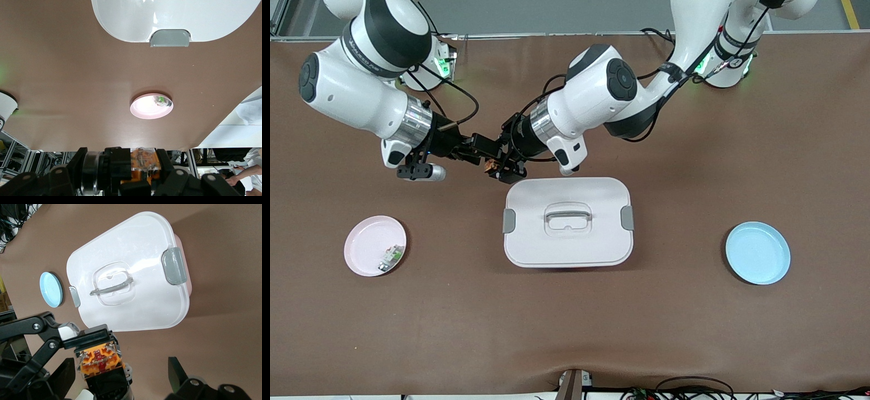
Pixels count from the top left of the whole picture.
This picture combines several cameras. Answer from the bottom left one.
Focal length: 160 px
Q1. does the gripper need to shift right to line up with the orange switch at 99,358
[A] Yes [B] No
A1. B

